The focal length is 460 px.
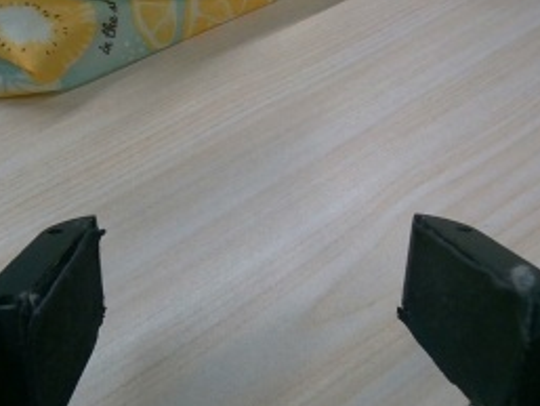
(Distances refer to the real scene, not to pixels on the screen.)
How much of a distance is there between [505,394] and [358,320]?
0.205ft

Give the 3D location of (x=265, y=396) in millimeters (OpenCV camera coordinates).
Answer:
(-1, 52, 122)

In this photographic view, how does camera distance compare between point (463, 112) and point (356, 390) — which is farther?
point (463, 112)

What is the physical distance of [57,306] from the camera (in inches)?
2.74

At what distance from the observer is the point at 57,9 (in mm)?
155

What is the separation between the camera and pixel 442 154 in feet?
0.56

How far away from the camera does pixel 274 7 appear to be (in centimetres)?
20.2

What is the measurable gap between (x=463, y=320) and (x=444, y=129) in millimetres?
108

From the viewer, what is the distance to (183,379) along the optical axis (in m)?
0.12

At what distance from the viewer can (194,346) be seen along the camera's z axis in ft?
0.41

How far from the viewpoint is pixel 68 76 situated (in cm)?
16.3

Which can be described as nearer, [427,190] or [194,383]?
[194,383]

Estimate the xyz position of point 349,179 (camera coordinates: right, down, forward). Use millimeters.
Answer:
(27, -8, 160)

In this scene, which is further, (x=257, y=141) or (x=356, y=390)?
(x=257, y=141)

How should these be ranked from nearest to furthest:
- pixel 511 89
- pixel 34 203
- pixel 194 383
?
pixel 194 383 → pixel 34 203 → pixel 511 89

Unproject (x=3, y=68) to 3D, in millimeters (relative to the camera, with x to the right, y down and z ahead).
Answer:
(-96, -49, 155)

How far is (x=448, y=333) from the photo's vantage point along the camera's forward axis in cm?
8.7

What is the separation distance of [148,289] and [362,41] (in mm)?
135

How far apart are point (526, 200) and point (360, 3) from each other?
10.9 cm

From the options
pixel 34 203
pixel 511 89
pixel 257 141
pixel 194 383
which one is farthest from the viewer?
pixel 511 89

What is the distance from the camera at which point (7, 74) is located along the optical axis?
0.513 feet

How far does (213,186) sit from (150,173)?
2.2cm

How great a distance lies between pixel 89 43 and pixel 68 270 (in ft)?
0.39
